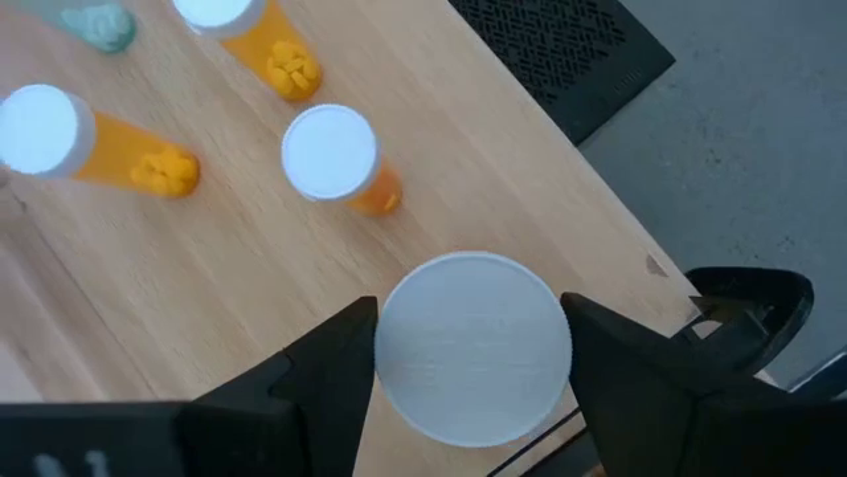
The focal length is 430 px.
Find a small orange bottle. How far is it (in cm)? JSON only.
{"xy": [336, 167], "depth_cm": 11.7}
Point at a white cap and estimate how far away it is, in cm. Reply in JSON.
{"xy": [474, 350], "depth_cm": 9.2}
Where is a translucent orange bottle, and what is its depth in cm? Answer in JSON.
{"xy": [62, 139], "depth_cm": 12.4}
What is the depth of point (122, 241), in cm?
18.6
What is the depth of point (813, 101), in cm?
105.5
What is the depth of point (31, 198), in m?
0.35
